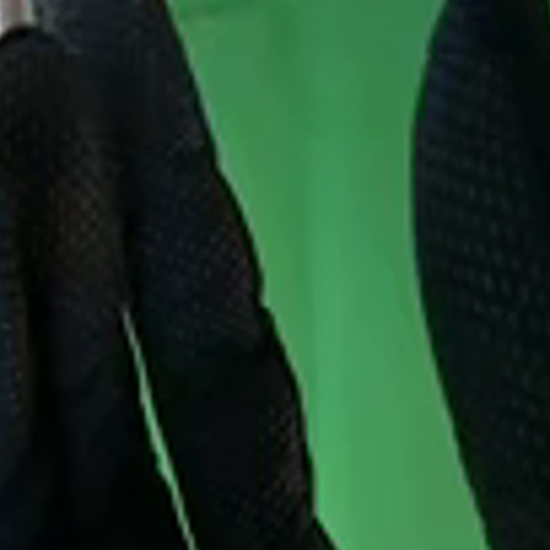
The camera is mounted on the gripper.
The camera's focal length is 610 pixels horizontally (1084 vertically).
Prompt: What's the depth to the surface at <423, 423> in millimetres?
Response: 951 millimetres

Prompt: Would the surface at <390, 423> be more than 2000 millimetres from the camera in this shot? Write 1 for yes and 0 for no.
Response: 0

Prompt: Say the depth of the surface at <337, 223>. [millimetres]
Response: 909 millimetres

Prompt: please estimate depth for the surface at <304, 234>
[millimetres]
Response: 906 millimetres

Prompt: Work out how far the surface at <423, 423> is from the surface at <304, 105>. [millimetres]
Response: 321 millimetres

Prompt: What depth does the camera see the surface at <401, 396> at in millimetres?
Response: 945 millimetres

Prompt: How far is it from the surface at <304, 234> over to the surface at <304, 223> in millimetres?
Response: 9 millimetres

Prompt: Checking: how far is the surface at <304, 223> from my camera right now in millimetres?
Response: 904 millimetres

